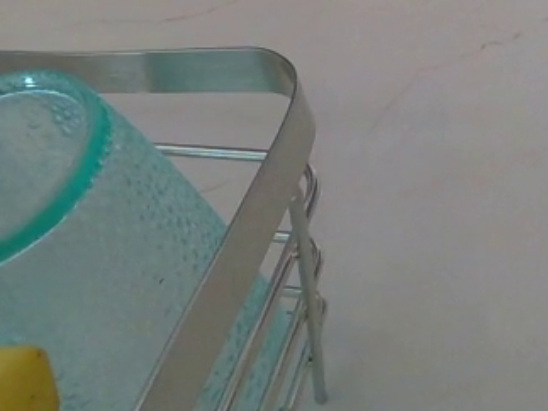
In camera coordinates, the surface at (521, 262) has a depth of 23 cm.
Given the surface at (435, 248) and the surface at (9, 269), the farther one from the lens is the surface at (435, 248).
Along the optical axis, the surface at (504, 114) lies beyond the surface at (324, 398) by 6 cm.
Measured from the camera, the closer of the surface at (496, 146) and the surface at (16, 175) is the surface at (16, 175).
